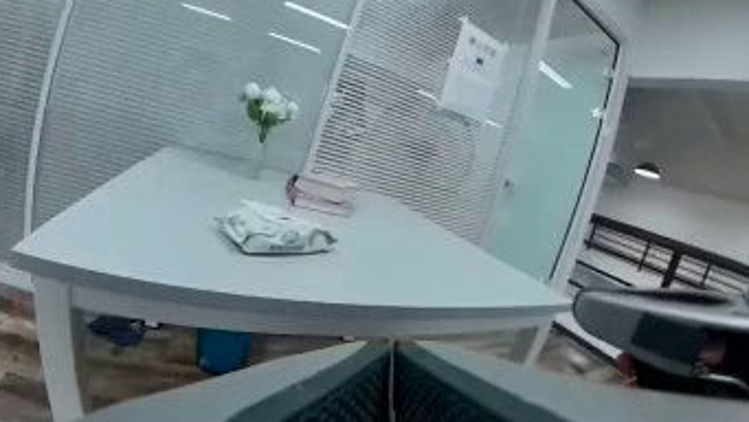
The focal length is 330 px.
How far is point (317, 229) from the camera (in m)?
0.58
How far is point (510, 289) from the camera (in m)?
0.71
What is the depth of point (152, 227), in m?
0.46
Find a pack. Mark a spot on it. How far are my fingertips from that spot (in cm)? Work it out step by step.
Where the fingertips would meet: at (413, 332), depth ≈ 11.0 cm
Pack: at (275, 236), depth ≈ 51.0 cm
Forward = object depth - fingertip depth = 51.0 - 11.0 = 40.0 cm
Right of the fingertips ≈ -19.2 cm
Down from the fingertips ≈ 3.7 cm
Straight-line distance = √(forward² + right² + down²) = √(40.0² + (-19.2)² + 3.7²) = 44.5 cm
